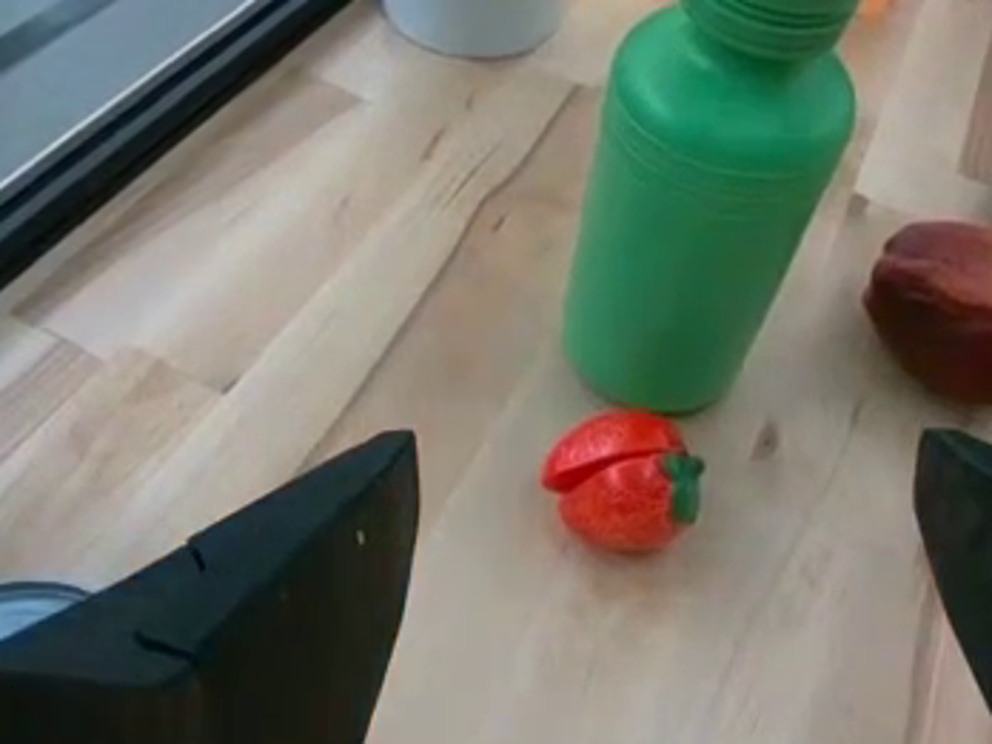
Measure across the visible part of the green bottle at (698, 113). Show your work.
Actual span ≈ 6.6 cm
Endpoints: (609, 96), (843, 143)
Span in the image = √((843 - 609)² + (143 - 96)²) = 239 px
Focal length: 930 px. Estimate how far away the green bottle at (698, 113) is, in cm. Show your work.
Depth = focal length · actual span / span in the image = 930 · 6.6 / 239 = 25.7 cm
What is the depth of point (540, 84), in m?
0.46
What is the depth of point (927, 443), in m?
0.10
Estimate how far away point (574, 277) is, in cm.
32.2
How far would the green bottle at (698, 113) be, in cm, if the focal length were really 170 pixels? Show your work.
Depth = focal length · actual span / span in the image = 170 · 6.6 / 239 = 4.7 cm
